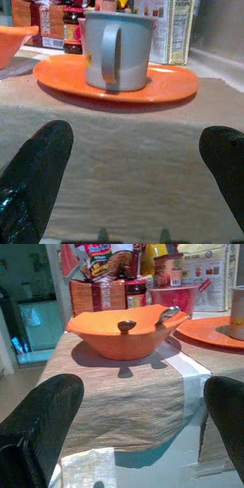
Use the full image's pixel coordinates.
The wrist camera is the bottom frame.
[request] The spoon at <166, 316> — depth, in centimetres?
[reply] 22.2 cm.
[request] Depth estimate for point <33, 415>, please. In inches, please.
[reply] 2.5 in.
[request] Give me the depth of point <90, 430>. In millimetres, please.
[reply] 254 mm.
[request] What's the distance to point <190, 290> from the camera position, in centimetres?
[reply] 49.3 cm.
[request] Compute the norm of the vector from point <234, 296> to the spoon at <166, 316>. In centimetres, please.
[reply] 17.2 cm.
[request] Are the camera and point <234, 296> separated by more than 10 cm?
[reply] Yes.
